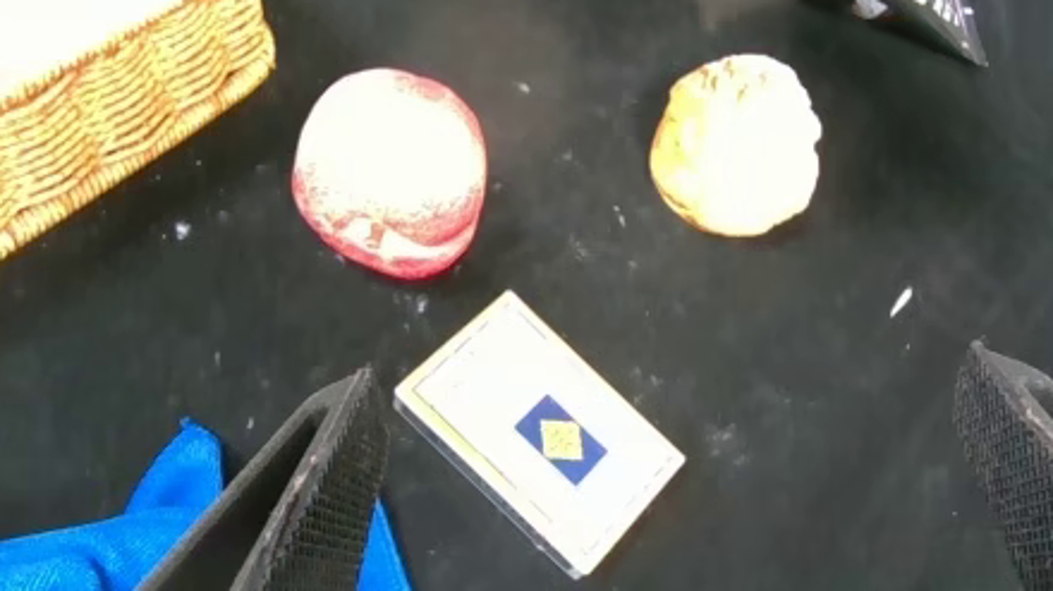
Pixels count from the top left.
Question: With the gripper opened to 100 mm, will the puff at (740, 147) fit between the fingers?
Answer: yep

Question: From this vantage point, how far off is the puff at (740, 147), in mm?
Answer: 332 mm

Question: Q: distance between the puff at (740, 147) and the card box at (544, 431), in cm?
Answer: 15.2 cm

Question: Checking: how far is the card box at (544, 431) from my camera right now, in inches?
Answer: 11.4 in

